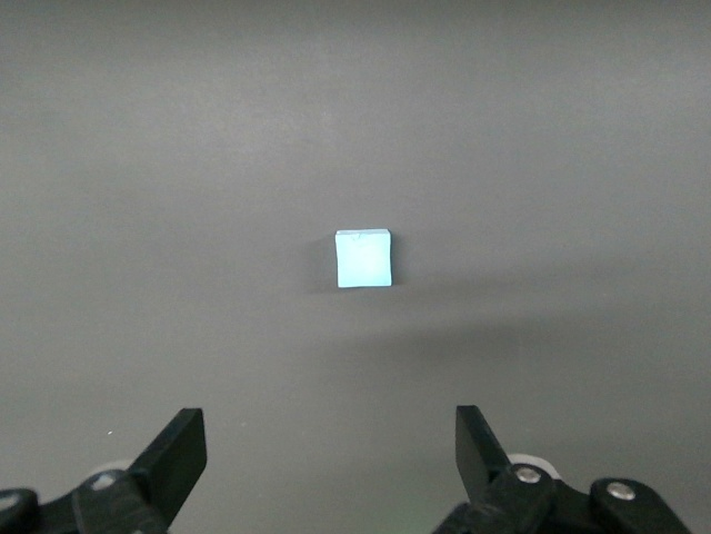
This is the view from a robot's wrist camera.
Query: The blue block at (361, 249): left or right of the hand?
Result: right
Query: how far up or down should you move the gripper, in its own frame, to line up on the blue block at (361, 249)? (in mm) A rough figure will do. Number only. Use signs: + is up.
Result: +59
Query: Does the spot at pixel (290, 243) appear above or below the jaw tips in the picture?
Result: above
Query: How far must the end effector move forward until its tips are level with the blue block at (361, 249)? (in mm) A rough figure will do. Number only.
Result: 325
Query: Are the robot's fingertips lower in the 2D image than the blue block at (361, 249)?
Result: yes
